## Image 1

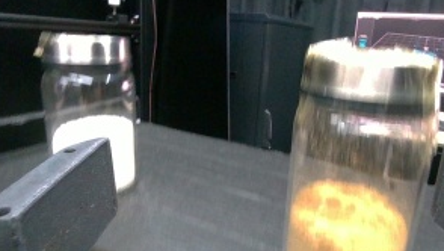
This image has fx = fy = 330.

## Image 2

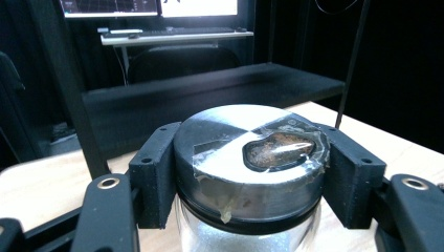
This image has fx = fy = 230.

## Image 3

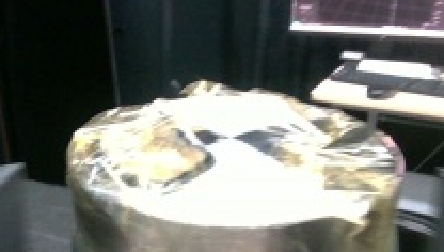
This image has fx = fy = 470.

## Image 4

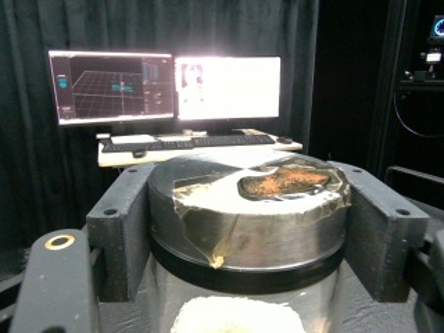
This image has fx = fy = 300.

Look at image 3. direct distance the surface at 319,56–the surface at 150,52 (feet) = 3
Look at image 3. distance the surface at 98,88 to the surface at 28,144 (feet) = 1
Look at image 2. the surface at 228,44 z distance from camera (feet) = 6
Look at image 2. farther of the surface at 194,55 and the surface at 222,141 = surface at 194,55
